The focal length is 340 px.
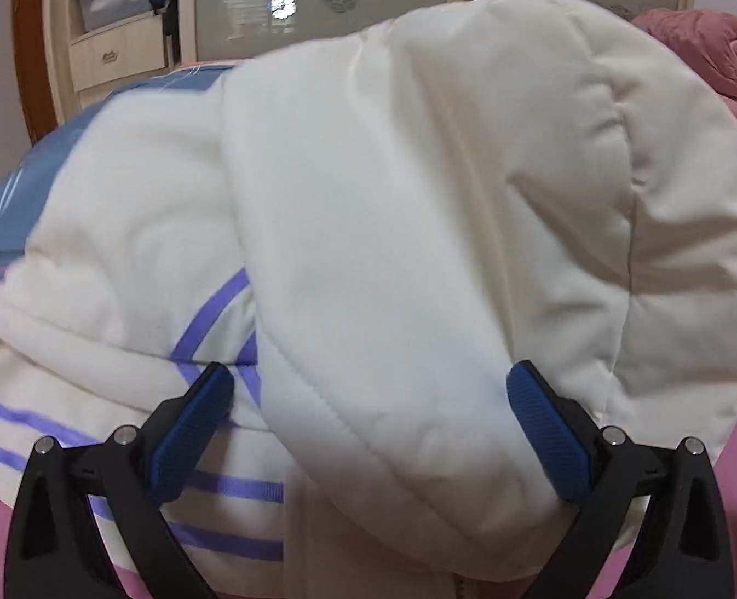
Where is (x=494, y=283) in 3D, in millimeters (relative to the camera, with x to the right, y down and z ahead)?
(40, -5, 101)

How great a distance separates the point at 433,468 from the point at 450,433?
11 mm

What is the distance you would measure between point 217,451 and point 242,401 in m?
0.020

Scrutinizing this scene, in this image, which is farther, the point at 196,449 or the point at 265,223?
the point at 265,223

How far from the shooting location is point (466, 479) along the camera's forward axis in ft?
0.256

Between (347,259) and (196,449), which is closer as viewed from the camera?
(196,449)

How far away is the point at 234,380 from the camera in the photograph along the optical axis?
98 millimetres

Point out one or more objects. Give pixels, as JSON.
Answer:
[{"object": "pink quilt", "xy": [724, 64]}]

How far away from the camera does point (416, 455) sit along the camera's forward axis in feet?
0.266

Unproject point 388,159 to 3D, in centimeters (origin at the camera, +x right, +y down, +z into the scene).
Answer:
(0.7, -4.6, 10.4)

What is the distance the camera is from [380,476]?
0.267 feet

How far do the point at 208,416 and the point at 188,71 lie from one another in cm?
81.1

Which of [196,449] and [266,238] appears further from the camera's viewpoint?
[266,238]

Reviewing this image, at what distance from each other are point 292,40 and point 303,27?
4.9cm

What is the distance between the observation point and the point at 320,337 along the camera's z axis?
91 mm

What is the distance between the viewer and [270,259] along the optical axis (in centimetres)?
9.6

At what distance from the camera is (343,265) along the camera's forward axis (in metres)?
0.097

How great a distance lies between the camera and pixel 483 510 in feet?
0.245
